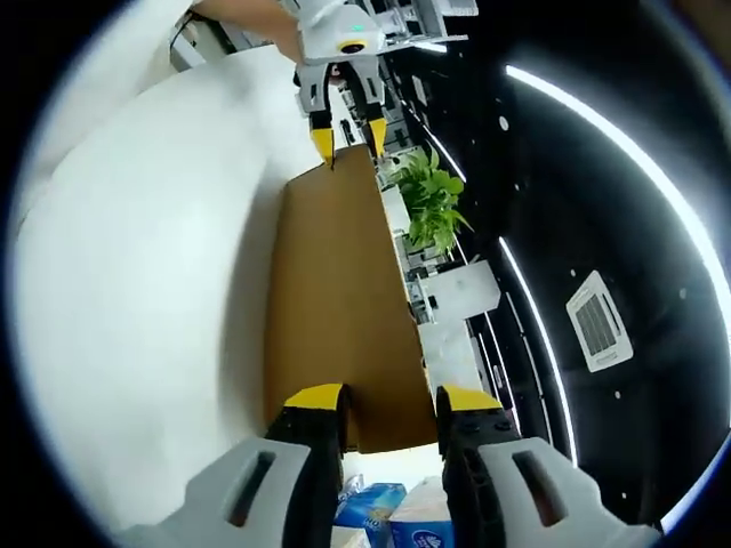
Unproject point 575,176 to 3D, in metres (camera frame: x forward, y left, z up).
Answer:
(1.723, -1.963, 1.044)

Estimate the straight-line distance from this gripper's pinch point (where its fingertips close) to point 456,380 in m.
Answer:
1.094

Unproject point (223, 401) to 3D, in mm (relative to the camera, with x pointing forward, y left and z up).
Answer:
(102, 93, -72)

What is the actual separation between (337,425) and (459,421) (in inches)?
1.81

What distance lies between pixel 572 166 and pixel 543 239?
125.2 cm

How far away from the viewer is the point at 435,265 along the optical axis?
225.94 inches

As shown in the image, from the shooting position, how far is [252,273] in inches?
6.74

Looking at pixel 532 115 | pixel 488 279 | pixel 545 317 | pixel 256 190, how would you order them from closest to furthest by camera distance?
pixel 256 190 < pixel 532 115 < pixel 545 317 < pixel 488 279

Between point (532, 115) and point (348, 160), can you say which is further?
point (532, 115)

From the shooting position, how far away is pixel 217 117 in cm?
14.7

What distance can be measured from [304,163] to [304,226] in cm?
20.6

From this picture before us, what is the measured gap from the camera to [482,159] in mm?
3648

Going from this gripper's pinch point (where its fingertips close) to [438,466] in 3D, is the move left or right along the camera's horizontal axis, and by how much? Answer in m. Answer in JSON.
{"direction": "right", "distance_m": 0.168}

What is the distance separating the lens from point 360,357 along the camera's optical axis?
0.123 m

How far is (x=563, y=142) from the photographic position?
1.657 m

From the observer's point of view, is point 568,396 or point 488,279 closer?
point 568,396

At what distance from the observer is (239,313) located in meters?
0.144

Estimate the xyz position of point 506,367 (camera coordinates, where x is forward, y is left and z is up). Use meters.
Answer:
(4.715, -2.793, -2.043)

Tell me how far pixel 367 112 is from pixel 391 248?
0.185 metres

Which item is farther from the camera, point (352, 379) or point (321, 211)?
point (321, 211)

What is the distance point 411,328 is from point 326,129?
219 millimetres

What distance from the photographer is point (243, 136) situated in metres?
0.189

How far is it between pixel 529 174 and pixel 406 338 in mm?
3388

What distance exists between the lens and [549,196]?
2.300 meters

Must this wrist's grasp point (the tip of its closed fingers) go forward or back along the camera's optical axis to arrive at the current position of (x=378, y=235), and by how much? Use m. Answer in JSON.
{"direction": "forward", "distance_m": 0.035}

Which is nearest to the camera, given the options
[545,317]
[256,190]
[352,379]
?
[352,379]

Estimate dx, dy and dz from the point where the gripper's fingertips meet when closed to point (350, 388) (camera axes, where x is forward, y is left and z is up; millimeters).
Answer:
(-12, 29, -3)
